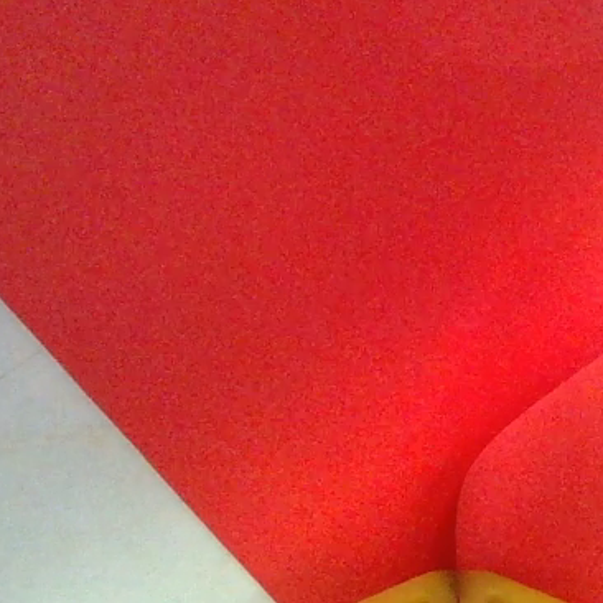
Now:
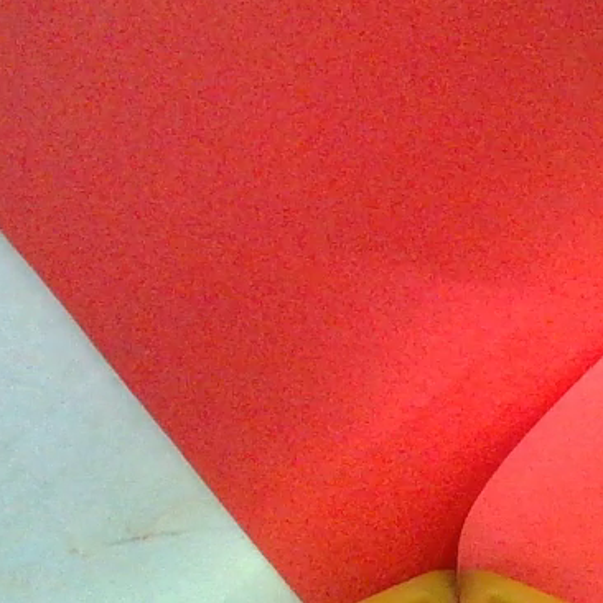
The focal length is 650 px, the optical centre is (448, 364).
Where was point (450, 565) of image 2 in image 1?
on the gripper
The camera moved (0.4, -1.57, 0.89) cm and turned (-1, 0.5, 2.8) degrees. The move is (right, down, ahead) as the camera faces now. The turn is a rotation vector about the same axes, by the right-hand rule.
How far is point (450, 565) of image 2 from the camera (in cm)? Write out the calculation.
In image 1: it moves with the camera, so can't triangulate
Estimated depth: about 9.5 cm
